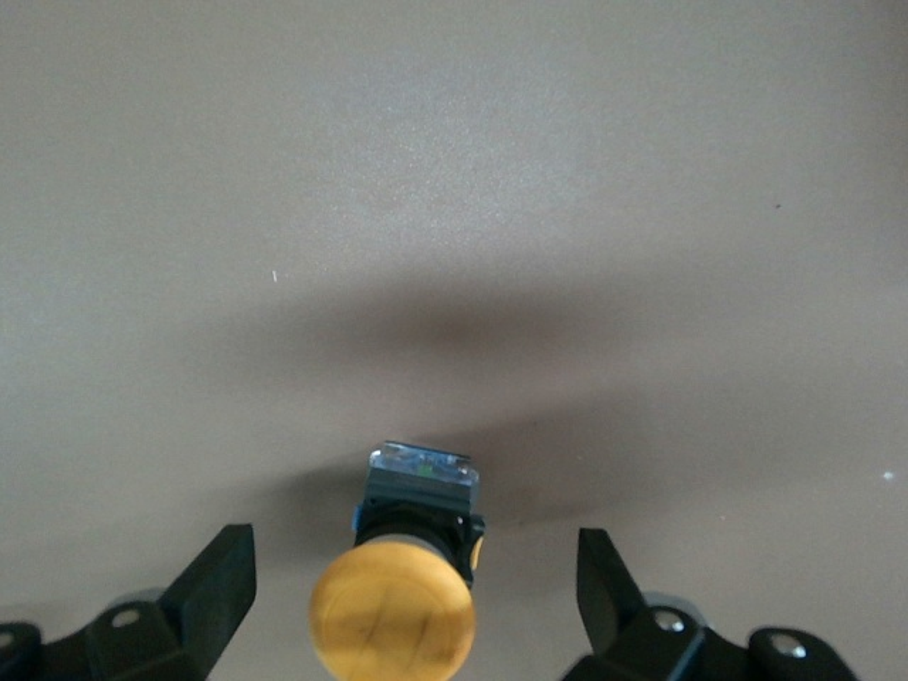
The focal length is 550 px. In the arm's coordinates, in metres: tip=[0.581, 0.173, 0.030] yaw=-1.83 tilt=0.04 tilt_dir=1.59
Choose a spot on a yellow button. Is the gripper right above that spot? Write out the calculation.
Yellow button: pixel (392, 612)
Spot straight below the gripper: (421, 542)
Offset right in the image ≈ -0.002 m
Offset up in the image ≈ 0.005 m, after correcting for the viewing angle (in raw pixels, the point is below the landing spot)
Image right, in the arm's axes = (cos(yaw), sin(yaw)) = (cos(-1.83), sin(-1.83)) = (-0.256, -0.967)
Image up, in the arm's axes = (-sin(yaw), cos(yaw)) = (0.967, -0.256)
Move = offset right · image right + offset up · image up = -0.002 · (-0.256, -0.967) + 0.005 · (0.967, -0.256) = (0.005, 0.001) m
Goal = tip + move = (0.581, 0.173) + (0.005, 0.001) = (0.586, 0.174) m
Length of the move = √(0.005² + 0.001²) = 0.005 m
Lined up (within 0.02 m)? 0.005 < 0.02, so yes
